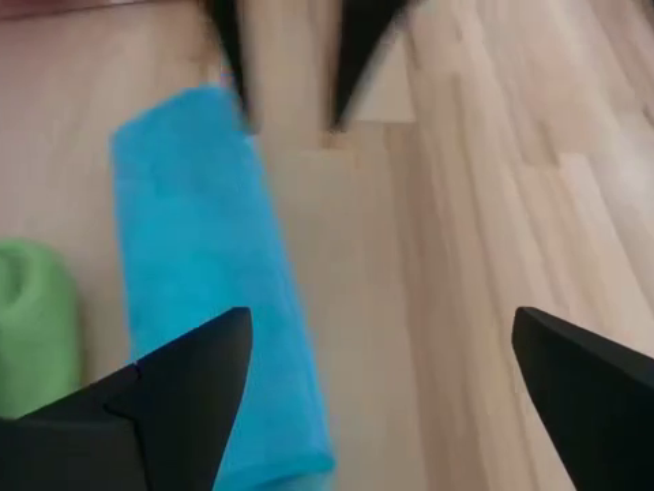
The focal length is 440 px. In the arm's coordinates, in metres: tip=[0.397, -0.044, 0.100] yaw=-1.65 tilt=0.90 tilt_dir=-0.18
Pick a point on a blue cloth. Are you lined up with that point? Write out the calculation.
Blue cloth: at (205, 263)
Where the gripper would land if lowered vertically: (340, 408)
Error right in the image ≈ -0.066 m
Error up in the image ≈ 0.058 m
Image right, in the arm's axes = (cos(yaw), sin(yaw)) = (cos(-1.65), sin(-1.65)) = (-0.079, -0.997)
Image up, in the arm's axes = (-sin(yaw), cos(yaw)) = (0.997, -0.079)
Move = error right · image right + error up · image up = -0.066 · (-0.079, -0.997) + 0.058 · (0.997, -0.079) = (0.063, 0.061) m
Goal = tip + move = (0.397, -0.044) + (0.063, 0.061) = (0.460, 0.017) m
Distance to move = √(0.063² + 0.061²) = 0.088 m
Lined up (within 0.02 m)? 0.088 ≥ 0.02, so no
